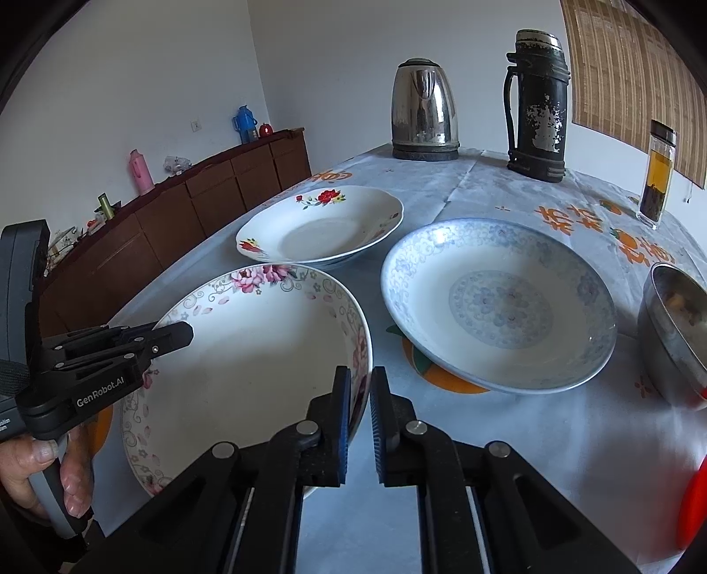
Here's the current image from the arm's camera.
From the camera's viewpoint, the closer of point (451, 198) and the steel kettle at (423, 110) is point (451, 198).
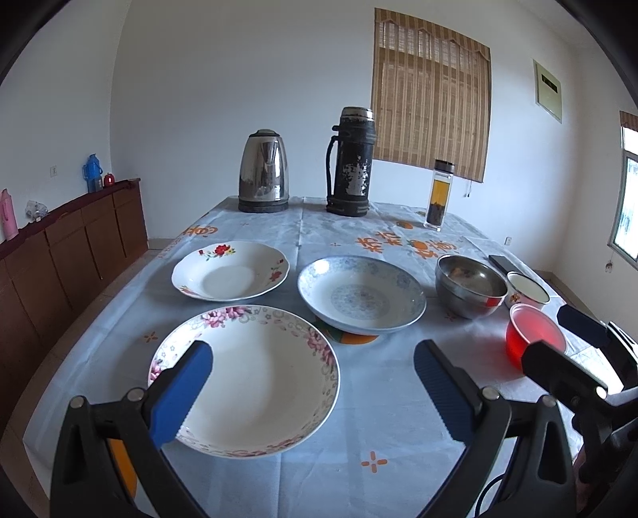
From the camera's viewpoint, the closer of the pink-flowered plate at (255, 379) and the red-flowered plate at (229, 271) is the pink-flowered plate.
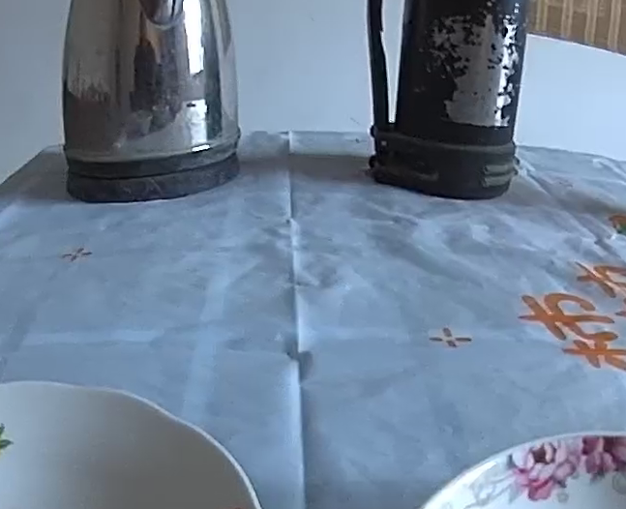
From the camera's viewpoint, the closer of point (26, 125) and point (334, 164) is point (334, 164).
